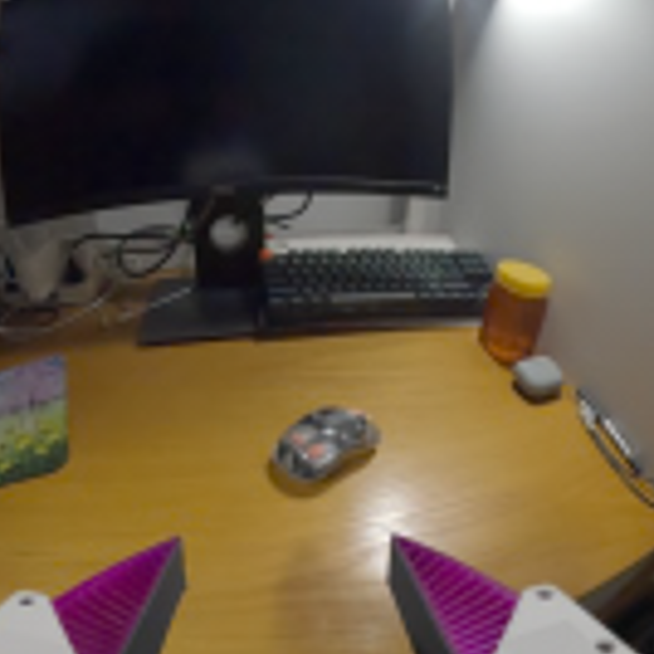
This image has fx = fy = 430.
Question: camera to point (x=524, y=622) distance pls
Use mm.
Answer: Roughly 80 millimeters from the viewpoint.

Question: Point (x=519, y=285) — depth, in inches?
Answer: About 19.2 inches from the camera.

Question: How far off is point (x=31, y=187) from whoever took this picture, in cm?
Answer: Its depth is about 39.9 centimeters.

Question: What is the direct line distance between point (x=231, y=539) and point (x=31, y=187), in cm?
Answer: Somewhere around 44.9 centimeters.

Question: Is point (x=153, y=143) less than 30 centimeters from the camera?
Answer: no

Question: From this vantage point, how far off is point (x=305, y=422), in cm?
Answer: 36.7 centimeters from the camera.

